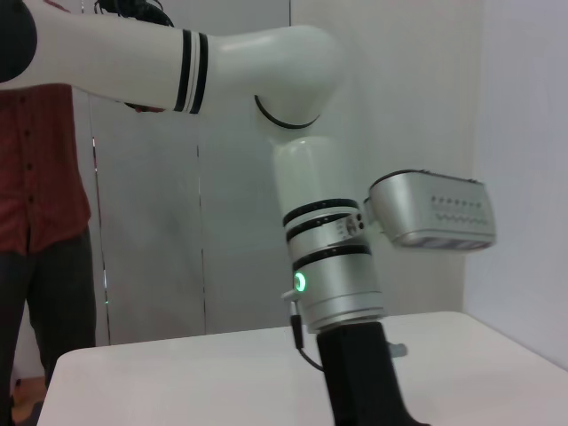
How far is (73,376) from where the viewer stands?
59.8cm

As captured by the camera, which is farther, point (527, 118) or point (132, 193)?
point (132, 193)

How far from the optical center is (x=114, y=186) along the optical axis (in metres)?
1.86

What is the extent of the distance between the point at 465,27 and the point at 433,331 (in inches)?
24.29

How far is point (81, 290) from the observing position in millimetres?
1286

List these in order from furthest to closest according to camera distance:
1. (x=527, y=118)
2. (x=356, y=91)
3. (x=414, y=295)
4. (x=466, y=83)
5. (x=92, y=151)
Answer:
(x=92, y=151), (x=356, y=91), (x=414, y=295), (x=466, y=83), (x=527, y=118)

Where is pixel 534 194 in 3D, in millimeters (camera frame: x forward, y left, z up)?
(685, -309, 25)

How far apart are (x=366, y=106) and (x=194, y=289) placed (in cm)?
96.2

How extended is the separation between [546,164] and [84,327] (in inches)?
43.31

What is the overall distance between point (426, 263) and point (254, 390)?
720 mm

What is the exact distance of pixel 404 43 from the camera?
1251 millimetres

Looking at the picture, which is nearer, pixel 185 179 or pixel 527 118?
pixel 527 118

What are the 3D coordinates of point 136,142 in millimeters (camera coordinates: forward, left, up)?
(1853, 527, 248)

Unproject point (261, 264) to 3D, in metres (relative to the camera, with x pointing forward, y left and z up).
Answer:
(2.028, 0.108, -0.191)

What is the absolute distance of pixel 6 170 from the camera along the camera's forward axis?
1.10 m

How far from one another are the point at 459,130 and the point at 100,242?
1.31 m

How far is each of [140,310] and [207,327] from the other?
25.2 cm

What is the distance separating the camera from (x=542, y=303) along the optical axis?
2.220 ft

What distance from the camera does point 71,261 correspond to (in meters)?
1.25

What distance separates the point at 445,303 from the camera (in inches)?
45.33

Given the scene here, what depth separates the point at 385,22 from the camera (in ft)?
4.35

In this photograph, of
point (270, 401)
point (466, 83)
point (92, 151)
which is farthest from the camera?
point (92, 151)

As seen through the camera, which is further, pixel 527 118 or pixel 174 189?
pixel 174 189
